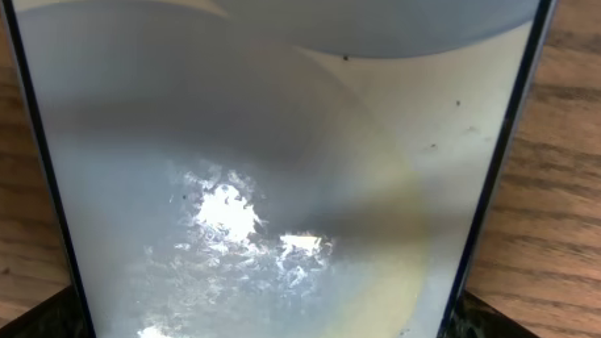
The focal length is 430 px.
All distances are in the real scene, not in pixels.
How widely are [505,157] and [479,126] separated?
1.9 centimetres

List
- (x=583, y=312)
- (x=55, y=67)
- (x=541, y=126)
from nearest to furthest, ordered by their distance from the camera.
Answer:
(x=55, y=67) → (x=541, y=126) → (x=583, y=312)

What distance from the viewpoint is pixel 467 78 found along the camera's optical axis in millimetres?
61

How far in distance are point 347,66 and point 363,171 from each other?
0.056ft

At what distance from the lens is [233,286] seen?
0.256ft

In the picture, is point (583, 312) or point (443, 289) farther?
point (583, 312)

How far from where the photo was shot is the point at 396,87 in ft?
0.200

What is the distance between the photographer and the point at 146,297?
0.261 ft

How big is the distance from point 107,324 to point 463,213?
0.071 metres

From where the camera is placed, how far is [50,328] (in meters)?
0.074

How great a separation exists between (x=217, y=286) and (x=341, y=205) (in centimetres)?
2.8

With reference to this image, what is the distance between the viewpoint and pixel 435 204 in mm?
71

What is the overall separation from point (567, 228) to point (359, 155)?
5.3cm

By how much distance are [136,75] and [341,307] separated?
5.4 centimetres

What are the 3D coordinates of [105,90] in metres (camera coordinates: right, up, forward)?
(-0.028, 0.011, 0.060)

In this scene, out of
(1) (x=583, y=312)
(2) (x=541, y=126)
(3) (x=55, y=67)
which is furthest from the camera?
(1) (x=583, y=312)

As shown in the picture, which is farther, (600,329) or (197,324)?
(600,329)

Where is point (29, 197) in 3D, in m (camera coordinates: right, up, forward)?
(-0.054, -0.006, 0.081)

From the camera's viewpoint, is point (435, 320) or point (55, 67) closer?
point (55, 67)

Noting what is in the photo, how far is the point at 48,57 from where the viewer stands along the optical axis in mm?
57

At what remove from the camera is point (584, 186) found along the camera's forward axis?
86 millimetres

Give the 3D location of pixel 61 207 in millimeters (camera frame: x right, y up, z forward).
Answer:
(-42, -7, 72)

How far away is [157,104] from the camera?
6.1cm
